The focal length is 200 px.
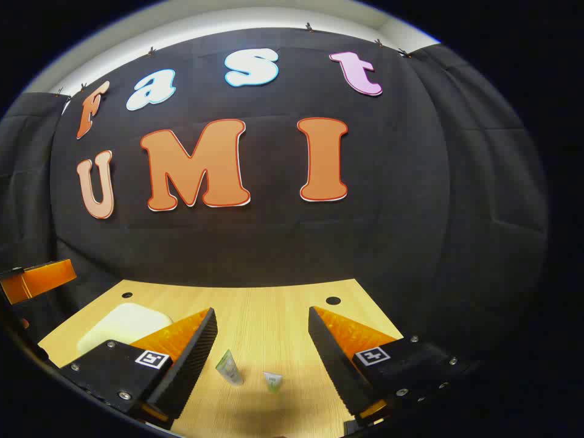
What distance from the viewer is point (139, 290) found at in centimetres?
62.0

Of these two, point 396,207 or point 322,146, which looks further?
point 396,207

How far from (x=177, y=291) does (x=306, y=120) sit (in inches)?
35.09

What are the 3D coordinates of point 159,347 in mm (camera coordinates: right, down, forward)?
(-70, 83, 69)

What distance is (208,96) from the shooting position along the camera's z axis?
1.625 feet

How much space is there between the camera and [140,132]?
483 millimetres

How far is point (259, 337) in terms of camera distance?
1.479 feet

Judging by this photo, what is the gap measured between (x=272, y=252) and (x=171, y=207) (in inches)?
15.90

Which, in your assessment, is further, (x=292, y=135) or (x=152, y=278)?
(x=152, y=278)

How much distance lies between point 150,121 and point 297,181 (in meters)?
0.58

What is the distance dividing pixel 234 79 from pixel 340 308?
94.5cm

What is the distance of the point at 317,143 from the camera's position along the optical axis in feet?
1.97

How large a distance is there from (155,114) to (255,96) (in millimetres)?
365

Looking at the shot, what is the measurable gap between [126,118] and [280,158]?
25.05 inches

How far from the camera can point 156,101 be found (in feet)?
1.51

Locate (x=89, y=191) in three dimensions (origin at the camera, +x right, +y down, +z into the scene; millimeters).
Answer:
(-859, -150, 498)

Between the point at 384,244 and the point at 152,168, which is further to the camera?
the point at 384,244

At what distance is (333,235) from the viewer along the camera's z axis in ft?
2.31

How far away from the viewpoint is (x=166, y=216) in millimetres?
594

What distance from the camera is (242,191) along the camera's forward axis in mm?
606

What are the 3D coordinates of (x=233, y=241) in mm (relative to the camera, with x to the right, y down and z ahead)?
(-203, 91, 660)
